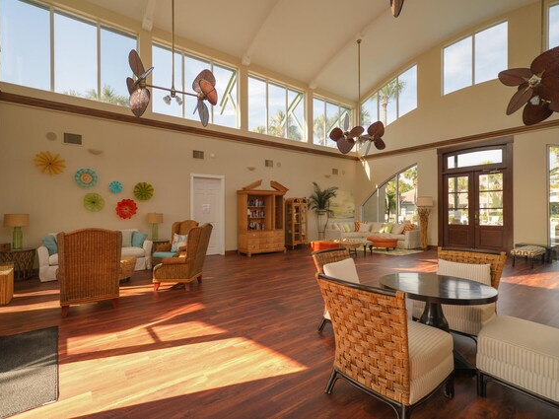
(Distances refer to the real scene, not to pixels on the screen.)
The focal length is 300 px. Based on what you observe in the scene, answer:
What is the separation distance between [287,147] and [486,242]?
661 centimetres

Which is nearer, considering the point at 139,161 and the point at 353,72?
the point at 139,161

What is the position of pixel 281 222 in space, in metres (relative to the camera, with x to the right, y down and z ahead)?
(0.07, 0.41, 9.38)

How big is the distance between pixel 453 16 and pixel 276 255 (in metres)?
8.33

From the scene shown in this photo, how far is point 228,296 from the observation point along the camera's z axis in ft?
14.6

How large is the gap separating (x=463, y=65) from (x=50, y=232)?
38.3 feet

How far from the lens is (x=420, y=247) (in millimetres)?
9625

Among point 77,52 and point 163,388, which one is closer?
point 163,388

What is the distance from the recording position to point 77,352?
273 cm

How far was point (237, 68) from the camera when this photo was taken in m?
8.86

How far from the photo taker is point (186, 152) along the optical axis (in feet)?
25.9

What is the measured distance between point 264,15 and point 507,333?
328 inches

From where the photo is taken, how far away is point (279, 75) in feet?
32.3

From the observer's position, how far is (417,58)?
10031 mm

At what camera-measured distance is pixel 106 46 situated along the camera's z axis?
6.90 metres

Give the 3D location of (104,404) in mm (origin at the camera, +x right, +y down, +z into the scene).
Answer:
(-1162, 1294, 1982)

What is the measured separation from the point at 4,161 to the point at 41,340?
14.9ft

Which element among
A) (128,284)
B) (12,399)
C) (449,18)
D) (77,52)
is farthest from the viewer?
(449,18)

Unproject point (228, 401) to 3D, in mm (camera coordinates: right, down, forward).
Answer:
(-345, 1295, 2007)

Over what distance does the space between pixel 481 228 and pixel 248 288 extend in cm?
744

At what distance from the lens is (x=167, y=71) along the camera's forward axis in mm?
7678

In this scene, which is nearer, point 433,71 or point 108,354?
point 108,354

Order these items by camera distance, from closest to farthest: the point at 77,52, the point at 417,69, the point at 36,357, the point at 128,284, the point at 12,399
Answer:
the point at 12,399 → the point at 36,357 → the point at 128,284 → the point at 77,52 → the point at 417,69
